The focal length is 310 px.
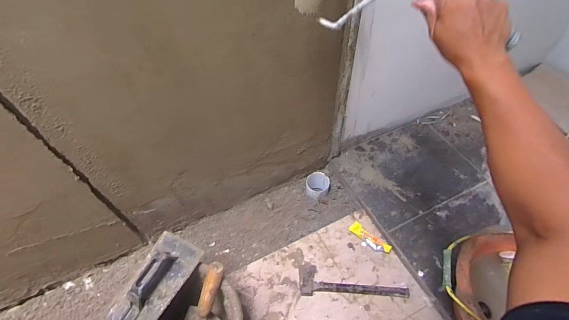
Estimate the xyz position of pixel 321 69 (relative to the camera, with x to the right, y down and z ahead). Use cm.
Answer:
(8.8, -21.3, 72.8)

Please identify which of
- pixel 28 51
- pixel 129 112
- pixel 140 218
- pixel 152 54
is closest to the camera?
pixel 28 51

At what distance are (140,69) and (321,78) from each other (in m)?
0.403

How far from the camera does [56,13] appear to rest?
1.408ft

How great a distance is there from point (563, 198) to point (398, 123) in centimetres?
78.5

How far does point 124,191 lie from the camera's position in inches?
28.85

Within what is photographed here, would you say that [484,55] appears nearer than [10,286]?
Yes

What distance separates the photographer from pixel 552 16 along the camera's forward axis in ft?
3.832

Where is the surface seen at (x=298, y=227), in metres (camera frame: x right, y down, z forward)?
(0.043, 0.211, 0.966)

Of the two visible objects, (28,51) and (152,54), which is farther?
(152,54)

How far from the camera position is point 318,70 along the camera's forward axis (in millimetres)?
726

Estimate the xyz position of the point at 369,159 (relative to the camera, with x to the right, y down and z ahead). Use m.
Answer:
(0.282, -0.003, 1.023)

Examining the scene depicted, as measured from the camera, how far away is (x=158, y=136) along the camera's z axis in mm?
670

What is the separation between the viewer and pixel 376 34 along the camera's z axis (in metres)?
0.722

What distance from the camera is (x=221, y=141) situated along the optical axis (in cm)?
76.3

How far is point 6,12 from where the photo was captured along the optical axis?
0.403 metres

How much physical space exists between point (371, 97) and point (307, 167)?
0.305m

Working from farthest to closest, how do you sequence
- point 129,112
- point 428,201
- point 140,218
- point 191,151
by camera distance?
1. point 428,201
2. point 140,218
3. point 191,151
4. point 129,112

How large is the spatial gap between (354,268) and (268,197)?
0.349 metres

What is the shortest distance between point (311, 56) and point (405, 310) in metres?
0.654

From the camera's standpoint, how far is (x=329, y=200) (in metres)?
1.014

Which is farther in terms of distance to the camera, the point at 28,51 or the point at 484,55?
the point at 28,51

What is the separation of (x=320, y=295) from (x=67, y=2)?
0.781m
